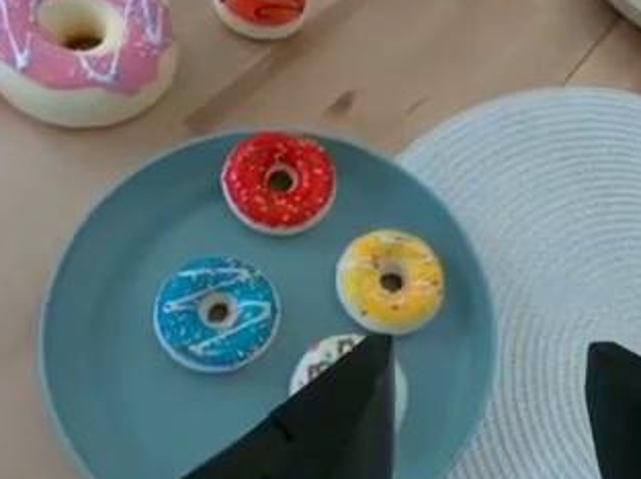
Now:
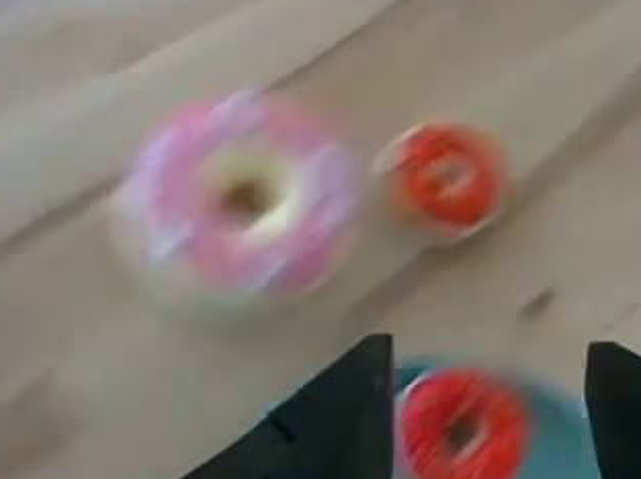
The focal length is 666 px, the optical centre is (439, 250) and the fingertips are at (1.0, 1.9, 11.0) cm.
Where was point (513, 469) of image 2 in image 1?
[328, 201]
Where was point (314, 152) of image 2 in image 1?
out of view
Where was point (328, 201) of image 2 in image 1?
[150, 23]
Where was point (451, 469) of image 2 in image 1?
[274, 206]
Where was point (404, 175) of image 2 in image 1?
[221, 0]
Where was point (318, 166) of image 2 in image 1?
[136, 2]
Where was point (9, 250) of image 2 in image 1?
out of view
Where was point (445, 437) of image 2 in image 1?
[266, 182]
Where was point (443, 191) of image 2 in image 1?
[259, 2]
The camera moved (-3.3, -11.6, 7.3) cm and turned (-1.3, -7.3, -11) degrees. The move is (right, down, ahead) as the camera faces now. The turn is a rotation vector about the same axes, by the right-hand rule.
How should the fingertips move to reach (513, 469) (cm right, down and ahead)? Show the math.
Same point in image 1: (328, 201)
Lens distortion: small
Corrected for the turn = (328, 201) rotated by (1.3, 7.3, 11) degrees = (426, 175)
Parallax in y = 175 - 469 = -294 px
Pixels from centre = 175 - 250 = -75 px
Depth = (focal length × move down - pixels from centre × move ahead) / parallax = (666 × (-11.6) - (-75) × 7.3) / (-294) = (-7725.6 - (-547.5)) / (-294) = -7178.1 / (-294) = 24.4 cm
Right of the camera = (x - centre x) × depth / focal length = (513 - 439) × 24.4 / 666 = 2.7 cm
Down from the camera = (y - centre y) × depth / focal length = (469 - 250) × 24.4 / 666 = 8.0 cm
Offset = (right, down, depth) - fingertips = (2.7, 8.0, 24.4) - (1.0, 1.9, 11.0) = (1.7, 6.1, 13.4) cm
Between the fingers? no
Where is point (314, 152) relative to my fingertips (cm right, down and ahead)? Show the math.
Same point in image 1: out of view, so can't triangulate
Depth by eye ≈ 25.6 cm
Right of the camera = (x - centre x) × depth / focal length = (314 - 439) × 25.6 / 666 = -4.8 cm
Down from the camera = (y - centre y) × depth / focal length = (152 - 250) × 25.6 / 666 = -3.8 cm
Offset = (right, down, depth) - fingertips = (-4.8, -3.8, 25.6) - (1.0, 1.9, 11.0) = (-5.8, -5.7, 14.6) cm
Between the fingers? no
